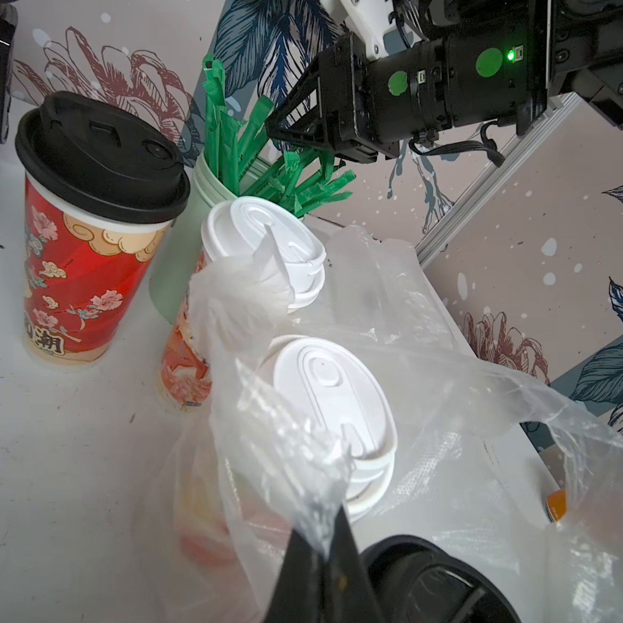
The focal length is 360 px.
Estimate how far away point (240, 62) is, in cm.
55.4
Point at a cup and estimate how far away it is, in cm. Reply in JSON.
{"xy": [108, 186], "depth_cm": 18.4}
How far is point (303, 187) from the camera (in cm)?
32.8
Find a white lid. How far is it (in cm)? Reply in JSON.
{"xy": [321, 376], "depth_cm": 17.3}
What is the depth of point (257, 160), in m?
0.357
